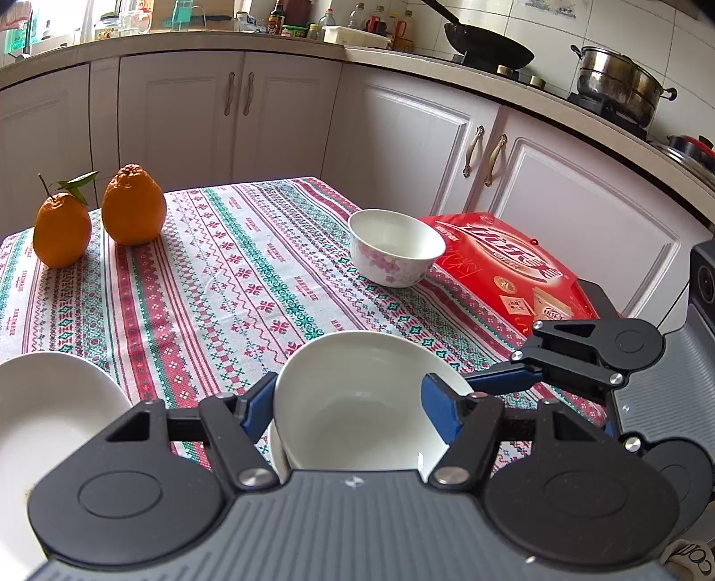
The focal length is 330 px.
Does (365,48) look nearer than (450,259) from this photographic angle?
No

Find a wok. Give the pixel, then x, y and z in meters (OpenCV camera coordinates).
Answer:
[489,45], at (0.402, -0.756, 0.709)

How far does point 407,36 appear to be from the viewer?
1.163 meters

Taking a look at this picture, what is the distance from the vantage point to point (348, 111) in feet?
3.373

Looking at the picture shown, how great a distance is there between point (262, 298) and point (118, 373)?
0.497 ft

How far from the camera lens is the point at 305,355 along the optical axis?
0.159 m

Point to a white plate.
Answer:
(48,429)

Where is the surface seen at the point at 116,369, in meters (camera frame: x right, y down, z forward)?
(-0.183, 0.053, 0.205)

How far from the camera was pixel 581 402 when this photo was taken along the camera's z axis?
0.277 metres

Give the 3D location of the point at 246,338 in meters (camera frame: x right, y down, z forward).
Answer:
(-0.089, 0.032, 0.264)

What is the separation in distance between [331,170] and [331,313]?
40.20 inches

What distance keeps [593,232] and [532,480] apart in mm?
747

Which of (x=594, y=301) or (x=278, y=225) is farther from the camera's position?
(x=594, y=301)

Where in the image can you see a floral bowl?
[396, 248]

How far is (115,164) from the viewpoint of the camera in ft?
2.328

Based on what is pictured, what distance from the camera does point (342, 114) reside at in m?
1.056

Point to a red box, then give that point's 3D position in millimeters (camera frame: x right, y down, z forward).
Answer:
(513,264), at (265, -60, 508)

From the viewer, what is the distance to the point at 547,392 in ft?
0.922

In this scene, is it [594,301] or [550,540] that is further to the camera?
[594,301]

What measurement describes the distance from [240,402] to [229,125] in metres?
1.031

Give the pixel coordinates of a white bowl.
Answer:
(357, 402)

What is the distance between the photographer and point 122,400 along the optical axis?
149 mm
